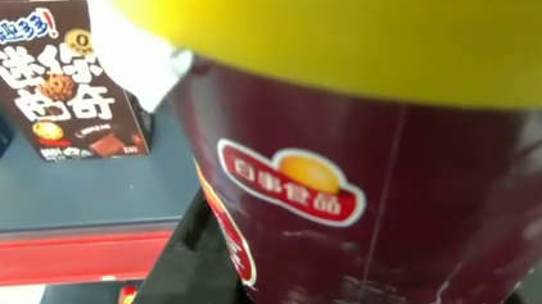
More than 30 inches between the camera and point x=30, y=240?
Nope
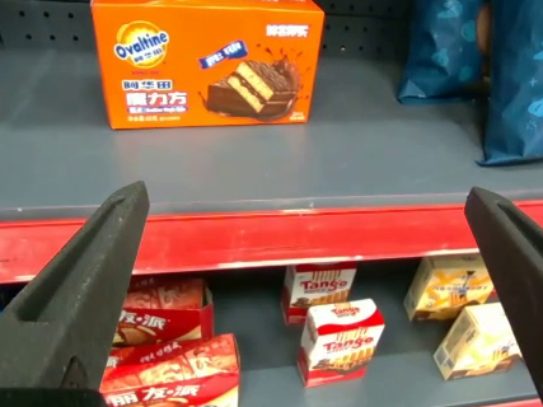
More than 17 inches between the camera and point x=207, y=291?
Yep
